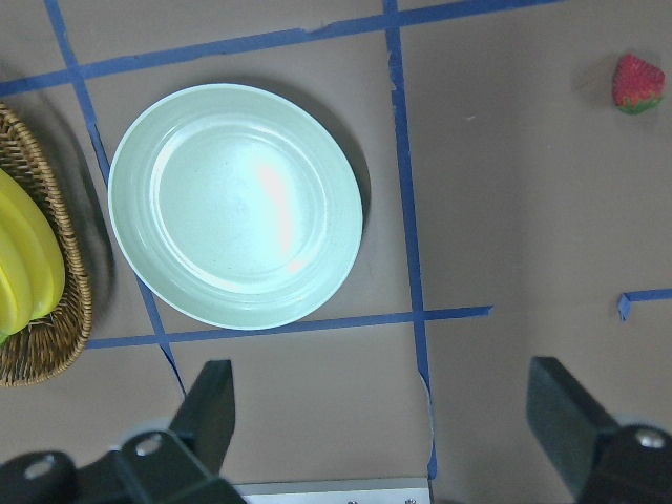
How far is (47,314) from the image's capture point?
0.418 m

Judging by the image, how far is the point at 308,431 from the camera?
489 mm

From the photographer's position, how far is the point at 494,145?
0.365m

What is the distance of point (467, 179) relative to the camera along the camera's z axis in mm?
377

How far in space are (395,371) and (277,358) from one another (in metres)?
0.110

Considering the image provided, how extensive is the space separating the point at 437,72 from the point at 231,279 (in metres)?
0.232

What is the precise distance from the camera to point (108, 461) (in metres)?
0.097

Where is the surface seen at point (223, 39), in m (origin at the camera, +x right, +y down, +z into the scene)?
(-0.086, -0.151, 0.350)

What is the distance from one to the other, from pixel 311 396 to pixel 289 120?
262mm

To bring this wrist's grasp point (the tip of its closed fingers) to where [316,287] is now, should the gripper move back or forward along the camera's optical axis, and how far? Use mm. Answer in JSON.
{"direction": "forward", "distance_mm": 244}

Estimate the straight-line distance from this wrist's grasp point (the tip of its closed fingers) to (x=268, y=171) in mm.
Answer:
251

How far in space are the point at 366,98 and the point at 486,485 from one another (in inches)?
15.78

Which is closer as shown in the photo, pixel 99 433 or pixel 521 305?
pixel 521 305

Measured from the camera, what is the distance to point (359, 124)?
0.366 meters

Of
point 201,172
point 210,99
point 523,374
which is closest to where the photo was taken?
point 210,99

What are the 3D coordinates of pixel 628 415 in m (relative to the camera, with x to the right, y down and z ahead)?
(0.264, 0.153, 0.453)

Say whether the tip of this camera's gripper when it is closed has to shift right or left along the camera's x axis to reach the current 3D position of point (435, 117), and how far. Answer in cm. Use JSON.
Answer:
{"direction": "right", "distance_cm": 5.6}

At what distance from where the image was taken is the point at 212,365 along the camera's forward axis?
0.139m

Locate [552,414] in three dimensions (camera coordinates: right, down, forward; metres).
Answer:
(0.054, 0.042, 0.127)

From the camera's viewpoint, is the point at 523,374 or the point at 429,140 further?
the point at 523,374

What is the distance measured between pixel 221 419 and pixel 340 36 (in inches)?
11.44

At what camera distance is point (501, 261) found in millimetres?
402

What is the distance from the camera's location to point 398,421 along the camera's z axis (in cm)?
47.5

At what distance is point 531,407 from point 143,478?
0.105 meters

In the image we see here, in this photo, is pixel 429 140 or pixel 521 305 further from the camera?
pixel 521 305

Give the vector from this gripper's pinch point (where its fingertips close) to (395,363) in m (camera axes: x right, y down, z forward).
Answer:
(0.036, 0.065, 0.290)

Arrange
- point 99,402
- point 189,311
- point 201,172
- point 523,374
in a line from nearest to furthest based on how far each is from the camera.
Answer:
point 201,172
point 189,311
point 523,374
point 99,402
